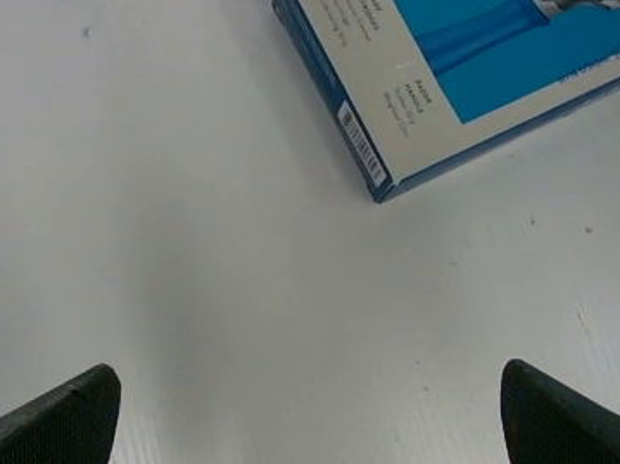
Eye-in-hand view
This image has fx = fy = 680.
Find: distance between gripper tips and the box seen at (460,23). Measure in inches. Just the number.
8.6

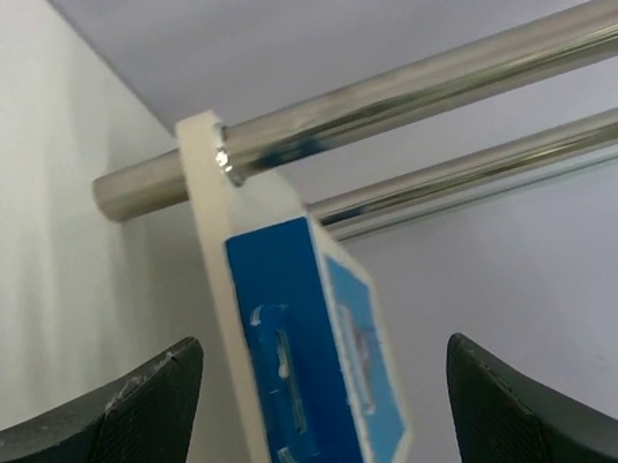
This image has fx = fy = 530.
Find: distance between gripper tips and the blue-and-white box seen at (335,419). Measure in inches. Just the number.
1.5

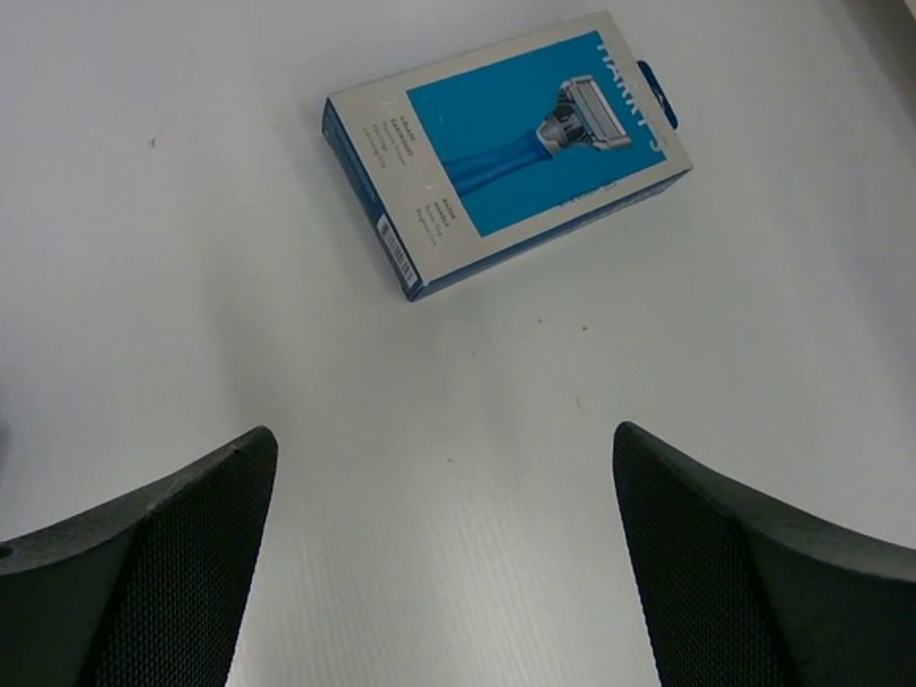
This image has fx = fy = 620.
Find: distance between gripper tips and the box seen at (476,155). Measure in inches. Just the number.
8.9

